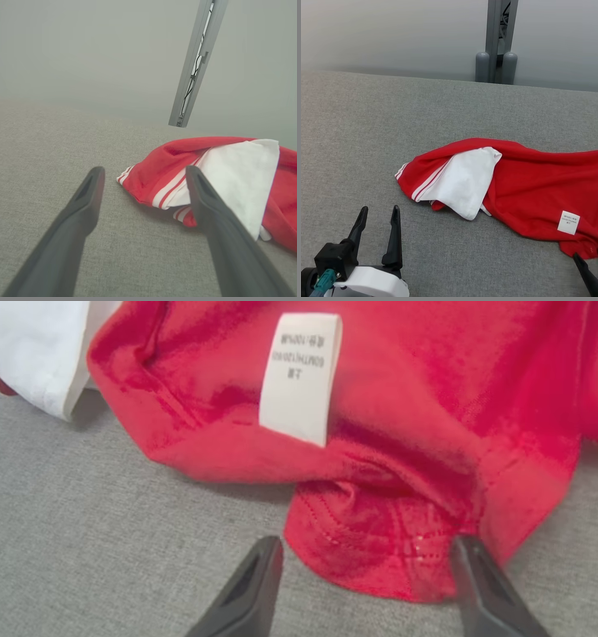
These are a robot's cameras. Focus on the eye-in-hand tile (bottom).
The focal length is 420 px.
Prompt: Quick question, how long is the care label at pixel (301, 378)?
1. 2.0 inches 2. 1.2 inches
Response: 2.

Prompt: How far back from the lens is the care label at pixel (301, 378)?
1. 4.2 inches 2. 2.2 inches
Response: 1.

